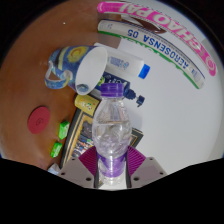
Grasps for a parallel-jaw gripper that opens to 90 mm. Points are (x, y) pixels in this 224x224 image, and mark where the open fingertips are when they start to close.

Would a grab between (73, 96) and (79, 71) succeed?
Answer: Yes

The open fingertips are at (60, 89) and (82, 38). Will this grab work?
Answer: Yes

